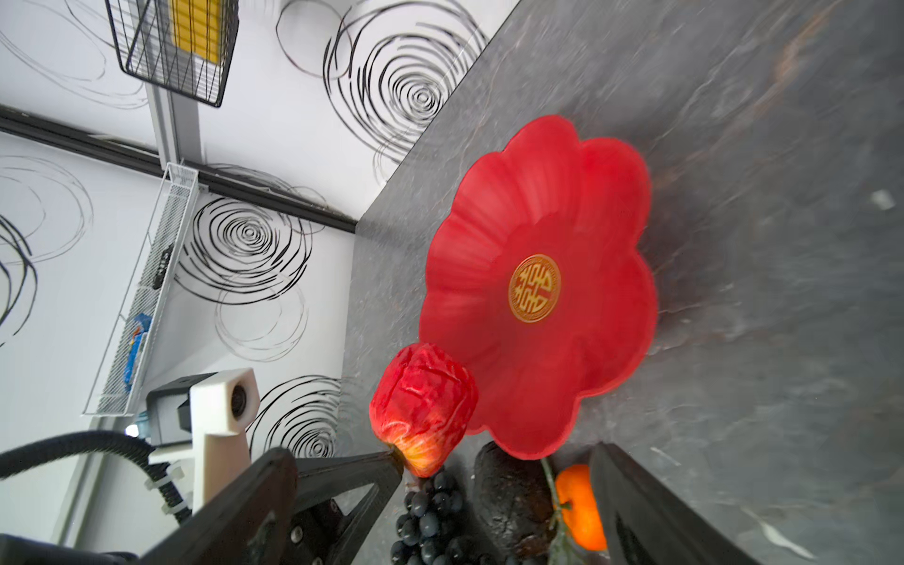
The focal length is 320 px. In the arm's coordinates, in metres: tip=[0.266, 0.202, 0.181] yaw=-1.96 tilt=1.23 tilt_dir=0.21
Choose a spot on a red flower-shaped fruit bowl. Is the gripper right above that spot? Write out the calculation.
Red flower-shaped fruit bowl: pixel (538, 309)
Going straight down, the gripper lands at: (696, 445)
Gap right in the image ≈ -0.092 m
Gap up in the image ≈ 0.103 m
Image right, in the arm's axes = (cos(yaw), sin(yaw)) = (cos(-1.96), sin(-1.96)) = (-0.379, -0.925)
Image up, in the arm's axes = (-sin(yaw), cos(yaw)) = (0.925, -0.379)
Move = gap right * image right + gap up * image up = -0.092 * (-0.379, -0.925) + 0.103 * (0.925, -0.379) = (0.130, 0.046) m
Target = tip + move = (0.266, 0.202) + (0.130, 0.046) = (0.396, 0.248) m
Distance to move = sqrt(0.130^2 + 0.046^2) = 0.138 m
Lined up (within 0.02 m)? 0.138 >= 0.02, so no
